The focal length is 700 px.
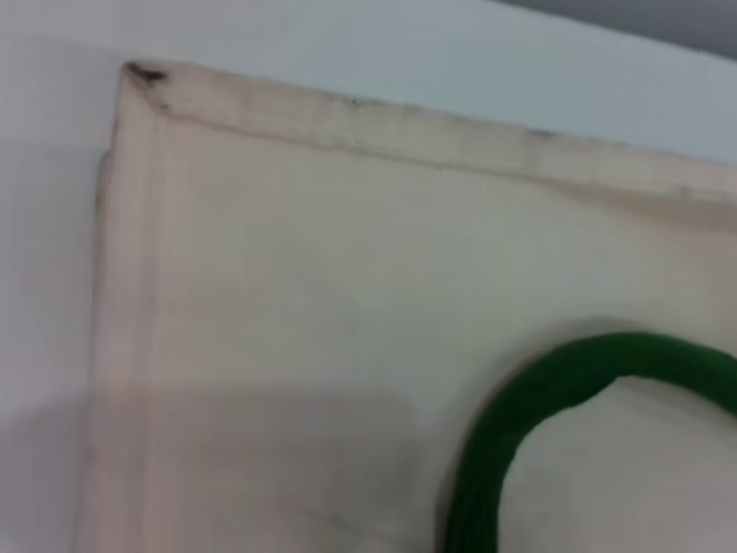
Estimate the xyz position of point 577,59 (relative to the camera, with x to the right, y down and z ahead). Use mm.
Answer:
(98, -99, 319)

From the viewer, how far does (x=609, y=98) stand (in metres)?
0.319

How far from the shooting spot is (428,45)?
28.2cm

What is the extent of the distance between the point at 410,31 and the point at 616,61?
0.112m

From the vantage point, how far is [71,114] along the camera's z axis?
0.702 ft

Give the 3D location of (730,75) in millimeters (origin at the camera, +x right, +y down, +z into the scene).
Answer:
(192, -106, 367)

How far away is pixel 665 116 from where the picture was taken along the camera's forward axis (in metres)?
0.331

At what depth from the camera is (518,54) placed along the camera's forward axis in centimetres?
30.4

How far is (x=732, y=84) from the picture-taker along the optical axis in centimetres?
36.4

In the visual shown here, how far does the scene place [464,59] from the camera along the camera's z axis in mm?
288

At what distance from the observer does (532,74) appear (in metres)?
0.303

